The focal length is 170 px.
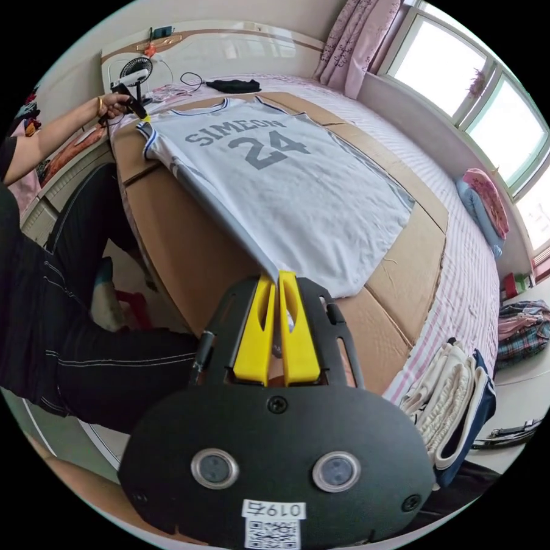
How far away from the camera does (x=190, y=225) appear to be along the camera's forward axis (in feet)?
1.02

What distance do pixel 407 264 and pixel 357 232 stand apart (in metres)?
0.17

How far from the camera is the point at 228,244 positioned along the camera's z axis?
0.31m

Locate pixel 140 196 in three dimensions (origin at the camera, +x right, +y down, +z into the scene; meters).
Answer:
(-0.333, -0.192, 0.318)

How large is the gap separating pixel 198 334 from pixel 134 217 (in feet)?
1.00

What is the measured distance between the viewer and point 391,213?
434 mm

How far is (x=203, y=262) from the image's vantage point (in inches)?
11.38

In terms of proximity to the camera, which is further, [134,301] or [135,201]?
[134,301]

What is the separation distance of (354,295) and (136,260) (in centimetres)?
100.2

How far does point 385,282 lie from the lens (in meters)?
0.34

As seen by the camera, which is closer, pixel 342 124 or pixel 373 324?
pixel 373 324

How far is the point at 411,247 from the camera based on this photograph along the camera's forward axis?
0.41 metres

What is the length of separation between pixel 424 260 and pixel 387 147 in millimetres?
900

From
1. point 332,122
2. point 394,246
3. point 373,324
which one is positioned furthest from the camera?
point 332,122

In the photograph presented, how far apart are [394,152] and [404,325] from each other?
3.655ft

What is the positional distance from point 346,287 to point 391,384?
0.848 ft

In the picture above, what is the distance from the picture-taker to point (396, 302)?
328mm

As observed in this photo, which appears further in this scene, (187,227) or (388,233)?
(388,233)

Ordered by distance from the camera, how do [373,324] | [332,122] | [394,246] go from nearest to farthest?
[373,324] < [394,246] < [332,122]

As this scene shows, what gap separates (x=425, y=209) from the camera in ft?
1.73

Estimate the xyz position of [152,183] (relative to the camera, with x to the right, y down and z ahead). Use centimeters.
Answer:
(-31.5, -23.2, 33.4)

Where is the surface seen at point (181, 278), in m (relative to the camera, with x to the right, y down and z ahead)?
(-0.163, 0.007, 0.272)

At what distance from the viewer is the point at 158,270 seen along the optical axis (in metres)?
0.27
